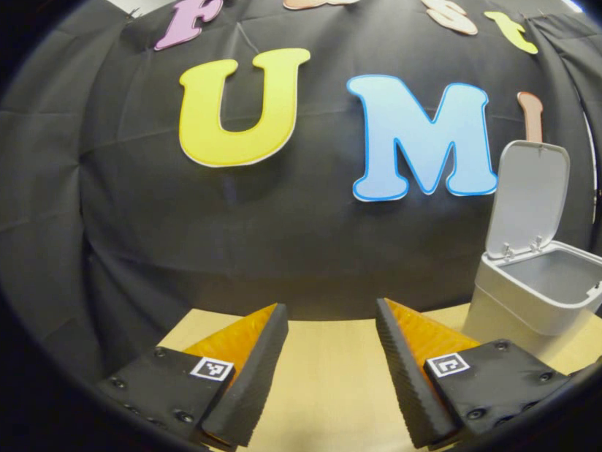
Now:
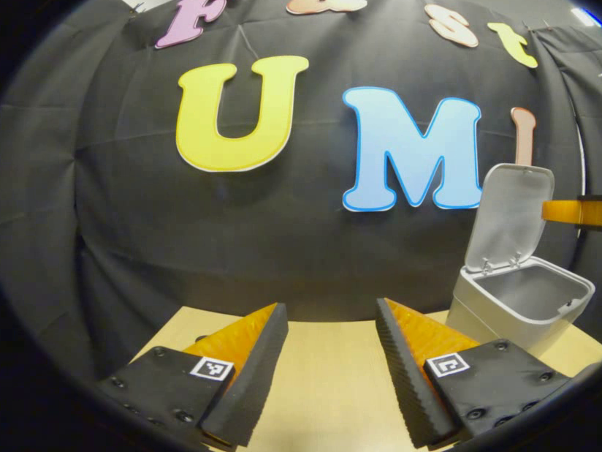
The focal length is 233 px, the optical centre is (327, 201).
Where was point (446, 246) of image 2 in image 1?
[462, 235]
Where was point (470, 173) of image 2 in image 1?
[483, 158]
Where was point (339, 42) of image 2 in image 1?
[339, 33]
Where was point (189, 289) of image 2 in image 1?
[198, 291]
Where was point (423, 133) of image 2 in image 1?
[431, 119]
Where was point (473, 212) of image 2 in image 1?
[489, 197]
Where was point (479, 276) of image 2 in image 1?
[501, 262]
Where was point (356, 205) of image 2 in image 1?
[367, 194]
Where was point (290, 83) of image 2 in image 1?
[292, 75]
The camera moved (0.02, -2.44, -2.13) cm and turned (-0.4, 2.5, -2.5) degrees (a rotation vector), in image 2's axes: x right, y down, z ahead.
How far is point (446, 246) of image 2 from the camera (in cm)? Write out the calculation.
In image 1: (462, 235)
Lens distortion: too large to triangulate
Estimated depth ~ 55.7 cm
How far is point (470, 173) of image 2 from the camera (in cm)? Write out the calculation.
In image 1: (483, 158)
Lens distortion: too large to triangulate
Estimated depth ~ 53.3 cm
